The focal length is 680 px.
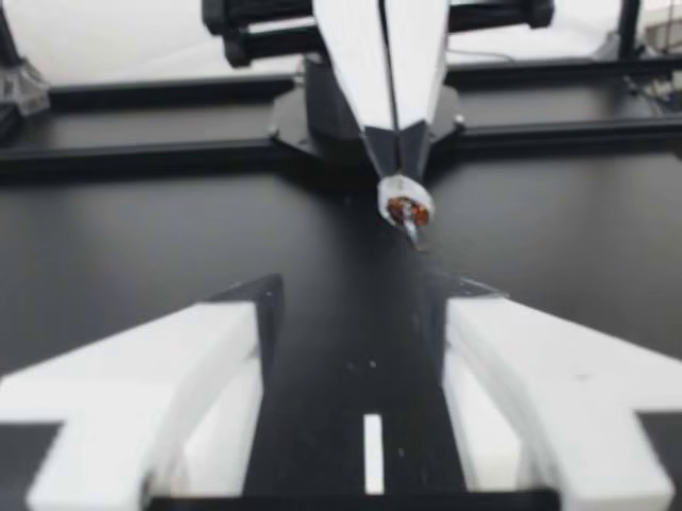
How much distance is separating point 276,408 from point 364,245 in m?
0.177

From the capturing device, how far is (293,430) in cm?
41.9

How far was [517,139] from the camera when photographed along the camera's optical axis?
2.216 ft

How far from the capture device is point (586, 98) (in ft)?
2.467

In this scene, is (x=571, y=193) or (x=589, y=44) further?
(x=589, y=44)

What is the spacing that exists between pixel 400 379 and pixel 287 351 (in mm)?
83

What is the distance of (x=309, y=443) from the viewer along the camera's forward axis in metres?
0.411

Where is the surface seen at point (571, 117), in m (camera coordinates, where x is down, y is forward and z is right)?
(-0.143, 0.721, 0.222)

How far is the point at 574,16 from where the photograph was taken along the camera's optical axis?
2.732ft

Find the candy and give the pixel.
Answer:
(406, 203)

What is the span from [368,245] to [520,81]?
13.99 inches

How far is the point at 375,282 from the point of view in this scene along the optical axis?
52.7cm

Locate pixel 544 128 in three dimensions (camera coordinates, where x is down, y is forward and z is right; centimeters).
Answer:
(-12.2, 67.2, 17.9)

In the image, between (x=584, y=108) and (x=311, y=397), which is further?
(x=584, y=108)

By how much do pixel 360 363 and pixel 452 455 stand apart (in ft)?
0.307

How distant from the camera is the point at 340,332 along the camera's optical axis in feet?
1.592

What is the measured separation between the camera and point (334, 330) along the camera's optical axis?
488 millimetres

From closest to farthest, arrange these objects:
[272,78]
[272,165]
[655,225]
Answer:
[655,225]
[272,165]
[272,78]
